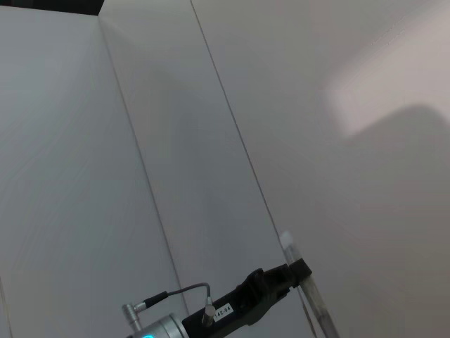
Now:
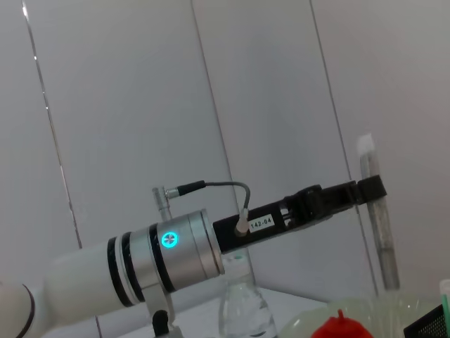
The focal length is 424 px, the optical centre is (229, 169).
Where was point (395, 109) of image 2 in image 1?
[329, 233]
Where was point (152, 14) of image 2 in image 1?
[101, 160]
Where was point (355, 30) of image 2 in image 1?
[284, 167]
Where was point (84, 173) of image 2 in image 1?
[31, 326]
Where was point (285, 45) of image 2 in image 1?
[226, 181]
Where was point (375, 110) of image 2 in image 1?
[312, 234]
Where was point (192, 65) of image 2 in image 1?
[141, 203]
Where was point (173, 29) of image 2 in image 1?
[122, 171]
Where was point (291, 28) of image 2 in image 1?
[230, 166]
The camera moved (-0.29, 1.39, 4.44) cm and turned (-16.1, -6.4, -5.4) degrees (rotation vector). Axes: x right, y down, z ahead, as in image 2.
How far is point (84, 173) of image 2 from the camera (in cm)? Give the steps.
Same point in image 1: (31, 326)
Lens distortion: small
With the camera's turn undone = (31, 326) rotated by (16.1, 6.4, 5.4) degrees = (88, 181)
Disparity in y = 181 - 173 = 8 px, too small to triangulate
Depth ≈ 86.3 cm
